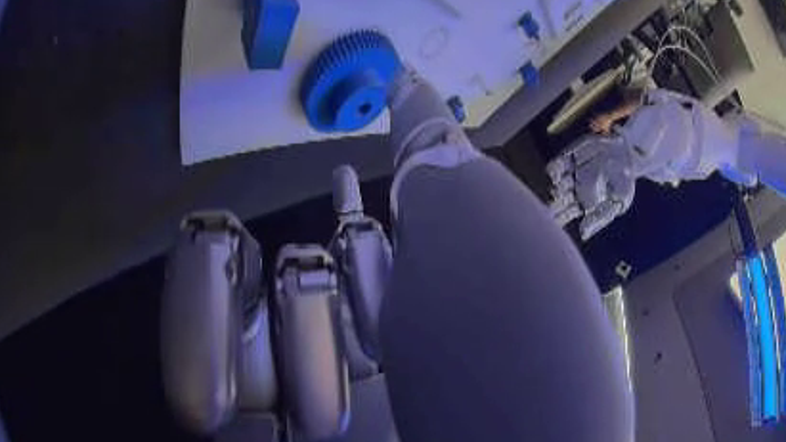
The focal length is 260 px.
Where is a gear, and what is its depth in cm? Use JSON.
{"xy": [352, 79], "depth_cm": 12.3}
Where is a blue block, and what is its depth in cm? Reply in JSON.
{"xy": [270, 16], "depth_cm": 6.1}
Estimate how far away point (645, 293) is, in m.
1.796
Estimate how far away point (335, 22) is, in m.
0.103
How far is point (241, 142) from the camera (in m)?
0.129
